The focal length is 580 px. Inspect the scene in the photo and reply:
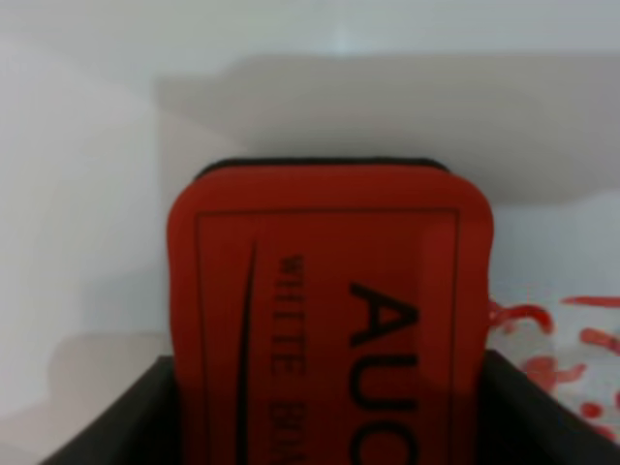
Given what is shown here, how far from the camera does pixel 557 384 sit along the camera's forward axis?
0.127 m

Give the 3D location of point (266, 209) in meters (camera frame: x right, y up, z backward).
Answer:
(-0.006, 0.004, -0.087)

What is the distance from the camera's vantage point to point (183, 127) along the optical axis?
0.375 feet

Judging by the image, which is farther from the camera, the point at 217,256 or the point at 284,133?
the point at 284,133

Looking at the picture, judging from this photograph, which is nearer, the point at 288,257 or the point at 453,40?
the point at 288,257

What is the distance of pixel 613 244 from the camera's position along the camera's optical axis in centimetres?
12.1

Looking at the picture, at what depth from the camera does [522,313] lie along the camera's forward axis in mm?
124

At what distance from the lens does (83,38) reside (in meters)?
0.110

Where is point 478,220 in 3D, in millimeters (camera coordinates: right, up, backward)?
(26, 2, -88)

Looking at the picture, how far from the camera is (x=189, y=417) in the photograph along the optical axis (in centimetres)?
9.1

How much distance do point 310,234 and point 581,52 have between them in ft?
0.222

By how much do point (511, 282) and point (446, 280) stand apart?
0.040m

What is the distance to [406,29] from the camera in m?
0.111

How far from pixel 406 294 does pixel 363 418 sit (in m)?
0.021

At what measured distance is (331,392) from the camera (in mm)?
91

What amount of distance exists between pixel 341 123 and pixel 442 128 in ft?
0.067

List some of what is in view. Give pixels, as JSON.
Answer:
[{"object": "black felt", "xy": [320, 161]}]

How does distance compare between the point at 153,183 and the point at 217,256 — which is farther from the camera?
the point at 153,183
